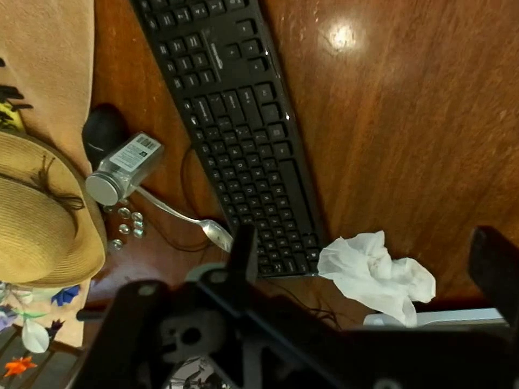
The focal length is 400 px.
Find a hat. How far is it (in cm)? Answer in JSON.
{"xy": [22, 233], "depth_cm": 55.7}
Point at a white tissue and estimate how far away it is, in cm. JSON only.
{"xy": [385, 282], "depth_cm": 51.6}
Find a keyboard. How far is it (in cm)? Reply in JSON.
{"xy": [208, 37], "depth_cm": 41.3}
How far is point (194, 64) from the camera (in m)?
0.435
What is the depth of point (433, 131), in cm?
41.6
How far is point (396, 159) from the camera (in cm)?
44.7
